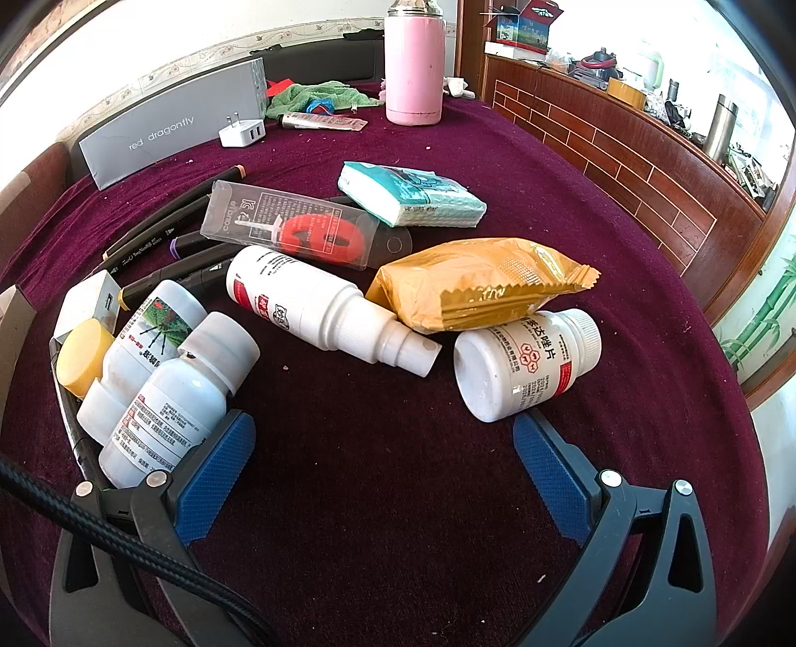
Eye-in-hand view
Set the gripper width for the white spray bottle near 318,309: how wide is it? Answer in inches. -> Roughly 1.1 inches.
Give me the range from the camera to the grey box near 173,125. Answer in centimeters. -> Roughly 26.7 centimeters.
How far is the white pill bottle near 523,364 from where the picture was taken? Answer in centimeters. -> Roughly 9.2 centimeters.
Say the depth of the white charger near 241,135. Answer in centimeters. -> Roughly 26.8 centimeters.
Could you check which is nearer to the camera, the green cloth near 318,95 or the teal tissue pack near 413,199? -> The teal tissue pack.
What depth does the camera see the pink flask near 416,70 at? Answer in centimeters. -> Roughly 24.3 centimeters.
